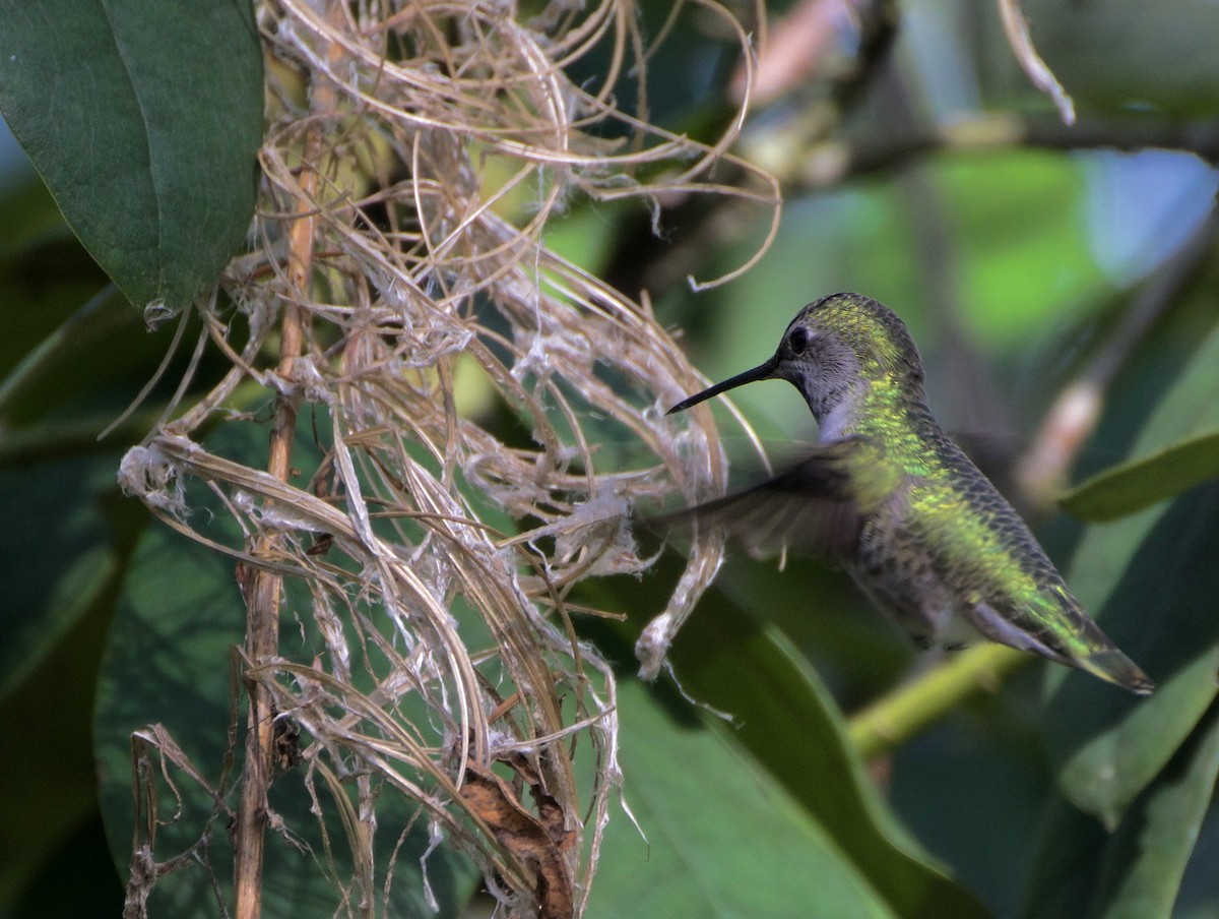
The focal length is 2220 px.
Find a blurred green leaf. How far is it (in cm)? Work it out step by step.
Location: (810, 753)
Edges: (697, 614), (946, 917)
Span in the image = sqrt((946 - 697)^2 + (917 - 614)^2) = 392 px
Actual span ≈ 6.1 cm
Depth = focal length * actual span / span in the image = 2220 * 6.1 / 392 = 34.5 cm
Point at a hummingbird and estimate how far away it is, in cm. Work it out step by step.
Location: (902, 502)
Edges: (770, 359), (1136, 692)
Span in the image = sqrt((1136 - 770)^2 + (692 - 359)^2) = 495 px
Actual span ≈ 8.1 cm
Depth = focal length * actual span / span in the image = 2220 * 8.1 / 495 = 36.3 cm
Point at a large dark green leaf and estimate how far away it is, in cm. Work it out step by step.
Location: (714, 833)
Edges: (622, 767), (895, 915)
Span in the image = sqrt((895 - 622)^2 + (915 - 767)^2) = 311 px
Actual span ≈ 4.6 cm
Depth = focal length * actual span / span in the image = 2220 * 4.6 / 311 = 32.8 cm
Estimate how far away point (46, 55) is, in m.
0.276
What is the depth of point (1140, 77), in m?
0.466
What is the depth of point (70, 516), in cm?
36.5
